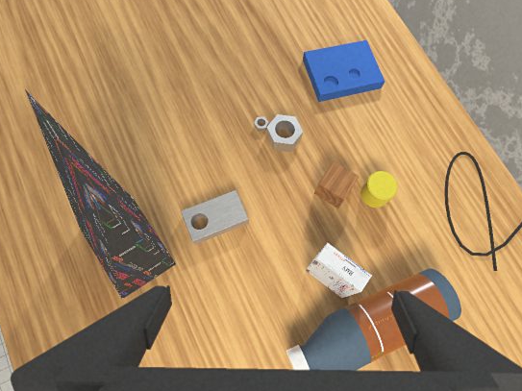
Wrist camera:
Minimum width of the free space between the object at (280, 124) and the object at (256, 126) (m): 0.004
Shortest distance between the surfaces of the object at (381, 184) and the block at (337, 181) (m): 0.011
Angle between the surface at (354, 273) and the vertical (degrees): 90
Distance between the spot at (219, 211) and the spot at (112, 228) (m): 0.168
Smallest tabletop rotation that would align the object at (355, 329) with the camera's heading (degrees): 67
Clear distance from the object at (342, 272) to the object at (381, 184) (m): 0.092
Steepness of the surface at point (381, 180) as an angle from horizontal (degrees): 0
